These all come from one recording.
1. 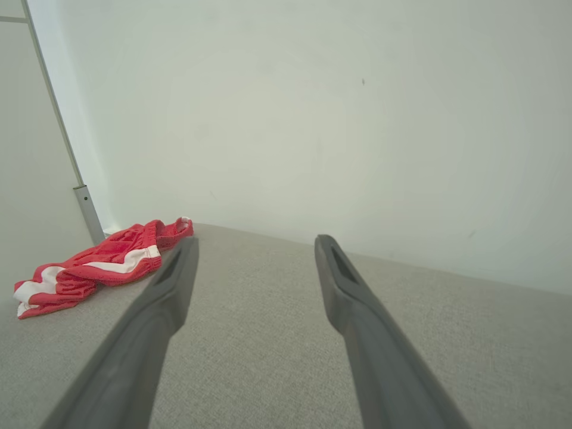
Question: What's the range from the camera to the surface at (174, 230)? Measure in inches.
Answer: Around 19.9 inches.

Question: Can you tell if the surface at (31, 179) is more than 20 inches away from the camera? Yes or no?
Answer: Yes.

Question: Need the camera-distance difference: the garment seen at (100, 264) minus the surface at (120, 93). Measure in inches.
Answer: About -17.9 inches.

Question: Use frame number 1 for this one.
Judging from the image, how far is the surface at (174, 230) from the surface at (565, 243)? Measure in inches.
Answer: Estimated: 23.6 inches.

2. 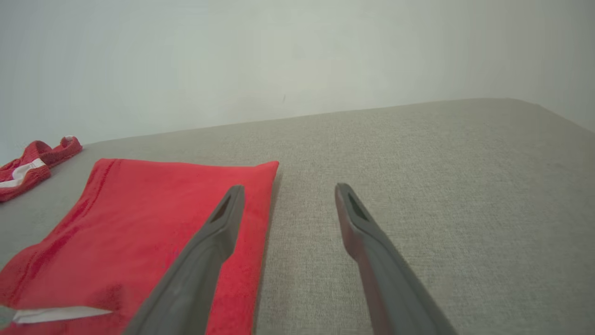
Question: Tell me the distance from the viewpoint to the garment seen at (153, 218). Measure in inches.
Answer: Somewhere near 7.8 inches.

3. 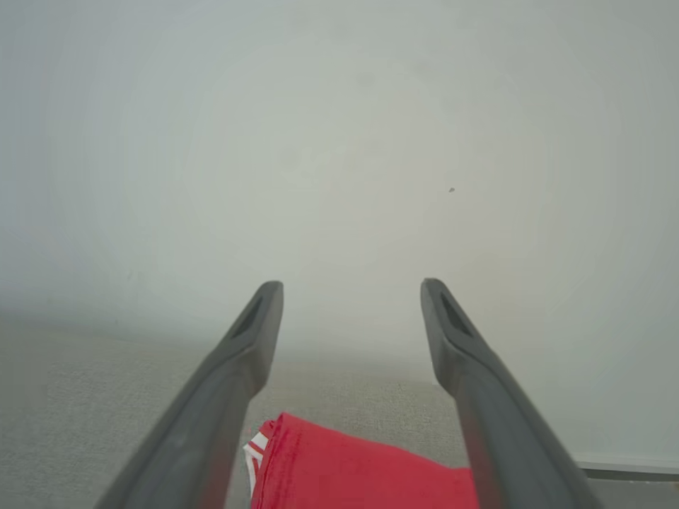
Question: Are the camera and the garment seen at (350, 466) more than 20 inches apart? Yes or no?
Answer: No.

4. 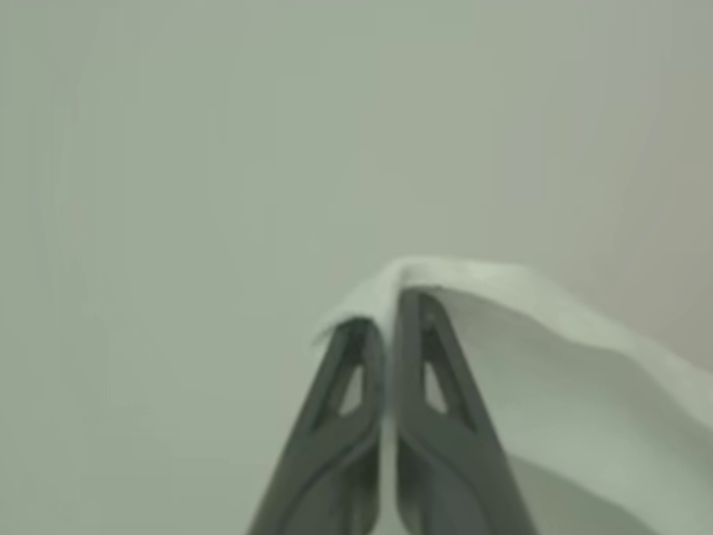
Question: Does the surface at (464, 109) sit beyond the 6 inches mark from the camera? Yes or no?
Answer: Yes.

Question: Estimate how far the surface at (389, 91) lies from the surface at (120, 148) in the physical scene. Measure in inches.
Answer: Best guess: 3.9 inches.

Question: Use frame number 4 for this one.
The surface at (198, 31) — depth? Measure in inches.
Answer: It's about 10.7 inches away.

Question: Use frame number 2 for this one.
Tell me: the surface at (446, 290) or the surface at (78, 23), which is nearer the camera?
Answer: Pretty sure it's the surface at (446, 290).

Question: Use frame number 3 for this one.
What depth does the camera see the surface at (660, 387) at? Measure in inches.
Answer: Roughly 19.0 inches.

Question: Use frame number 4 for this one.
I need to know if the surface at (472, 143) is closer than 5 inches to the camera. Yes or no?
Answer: No.

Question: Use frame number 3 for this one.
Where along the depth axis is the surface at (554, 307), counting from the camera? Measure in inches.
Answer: Somewhere near 17.6 inches.

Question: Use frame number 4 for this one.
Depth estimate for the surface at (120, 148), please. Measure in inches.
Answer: It's about 10.7 inches away.

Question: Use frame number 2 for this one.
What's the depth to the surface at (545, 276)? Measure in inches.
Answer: Looks like 5.6 inches.

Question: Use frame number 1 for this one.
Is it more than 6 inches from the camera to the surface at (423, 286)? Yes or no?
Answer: Yes.

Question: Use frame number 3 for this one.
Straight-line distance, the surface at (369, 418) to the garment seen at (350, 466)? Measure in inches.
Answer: I'd say 3.5 inches.

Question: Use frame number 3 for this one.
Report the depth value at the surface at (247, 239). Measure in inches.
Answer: Its depth is about 17.5 inches.

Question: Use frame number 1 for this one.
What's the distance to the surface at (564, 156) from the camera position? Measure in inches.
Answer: I'd estimate 15.8 inches.

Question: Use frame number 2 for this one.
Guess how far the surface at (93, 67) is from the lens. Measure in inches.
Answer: It's about 23.2 inches away.

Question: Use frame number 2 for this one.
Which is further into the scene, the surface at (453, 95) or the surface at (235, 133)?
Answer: The surface at (453, 95), I'd say.

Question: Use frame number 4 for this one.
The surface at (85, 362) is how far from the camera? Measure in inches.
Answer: It's roughly 11.0 inches from the lens.

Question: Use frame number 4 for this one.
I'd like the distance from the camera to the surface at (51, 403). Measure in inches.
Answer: Depth: 11.0 inches.

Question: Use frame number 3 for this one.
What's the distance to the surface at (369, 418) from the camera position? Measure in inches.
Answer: Roughly 13.3 inches.

